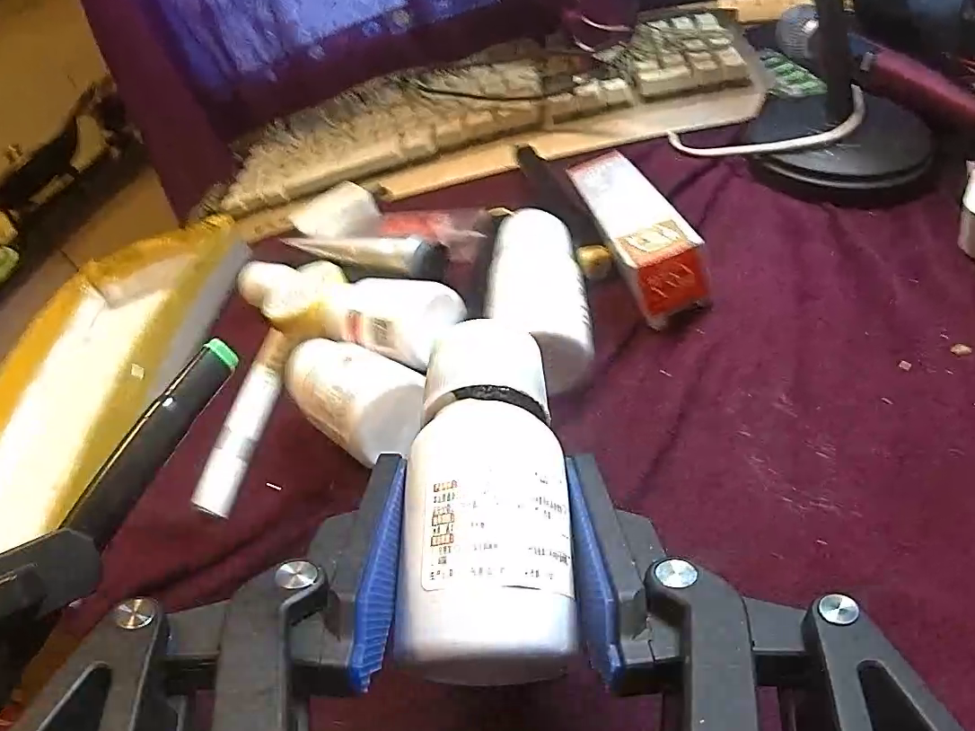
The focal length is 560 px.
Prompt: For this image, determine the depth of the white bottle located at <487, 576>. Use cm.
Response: Estimated at 8.1 centimetres.

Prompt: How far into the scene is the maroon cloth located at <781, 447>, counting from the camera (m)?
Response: Looks like 0.139 metres.

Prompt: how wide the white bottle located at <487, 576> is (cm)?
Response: 3.0 centimetres wide.

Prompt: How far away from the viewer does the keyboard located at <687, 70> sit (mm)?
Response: Depth: 310 millimetres.

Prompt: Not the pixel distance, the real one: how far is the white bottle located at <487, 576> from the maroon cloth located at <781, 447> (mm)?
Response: Around 101 millimetres, point to point.

